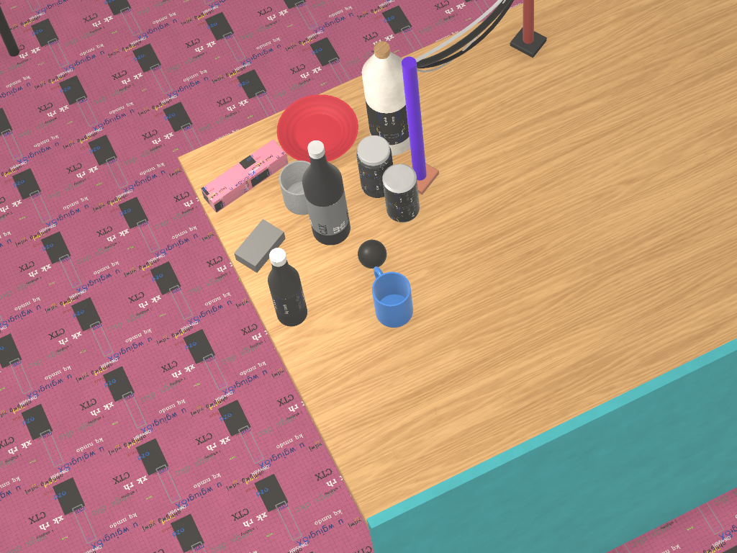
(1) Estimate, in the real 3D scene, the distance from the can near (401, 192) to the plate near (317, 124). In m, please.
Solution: Around 0.32 m
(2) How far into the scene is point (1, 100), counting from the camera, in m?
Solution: Around 4.48 m
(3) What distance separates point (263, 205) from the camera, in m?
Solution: Around 3.52 m
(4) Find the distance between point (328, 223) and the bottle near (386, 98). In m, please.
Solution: Around 0.26 m
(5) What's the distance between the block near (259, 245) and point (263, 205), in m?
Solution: Around 0.11 m
